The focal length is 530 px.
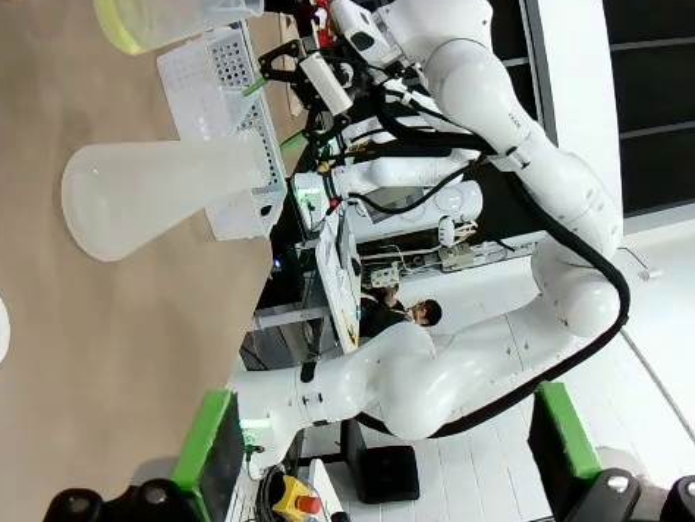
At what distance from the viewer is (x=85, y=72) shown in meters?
0.448

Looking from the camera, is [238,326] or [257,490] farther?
[257,490]

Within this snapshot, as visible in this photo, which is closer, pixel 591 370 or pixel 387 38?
pixel 387 38

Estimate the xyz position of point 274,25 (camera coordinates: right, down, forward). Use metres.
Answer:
(-0.303, -0.939, 1.977)

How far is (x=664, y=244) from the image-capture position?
4.512m

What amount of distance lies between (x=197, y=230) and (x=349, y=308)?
5.799ft

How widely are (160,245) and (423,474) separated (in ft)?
10.114

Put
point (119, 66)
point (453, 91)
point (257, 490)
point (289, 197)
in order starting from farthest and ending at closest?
point (289, 197)
point (257, 490)
point (453, 91)
point (119, 66)

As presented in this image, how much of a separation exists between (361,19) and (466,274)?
15.173 ft

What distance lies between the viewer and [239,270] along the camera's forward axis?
807 millimetres

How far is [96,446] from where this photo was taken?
0.367m

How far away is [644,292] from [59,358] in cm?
459.0

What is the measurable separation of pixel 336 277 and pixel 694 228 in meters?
4.270

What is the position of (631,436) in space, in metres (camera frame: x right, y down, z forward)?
(1.792, 1.137, 2.927)

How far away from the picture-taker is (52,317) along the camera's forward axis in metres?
0.353

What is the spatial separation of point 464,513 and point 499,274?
2.576 meters

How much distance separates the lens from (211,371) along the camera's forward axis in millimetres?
623

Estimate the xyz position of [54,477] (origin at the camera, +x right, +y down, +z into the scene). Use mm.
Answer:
(-205, 149, 308)

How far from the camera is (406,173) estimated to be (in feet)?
6.713

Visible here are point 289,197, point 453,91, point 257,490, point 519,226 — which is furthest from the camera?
point 519,226

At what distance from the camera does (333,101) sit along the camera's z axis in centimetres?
59.4

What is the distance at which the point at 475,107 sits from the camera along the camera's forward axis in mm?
586

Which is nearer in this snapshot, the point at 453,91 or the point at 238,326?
the point at 453,91
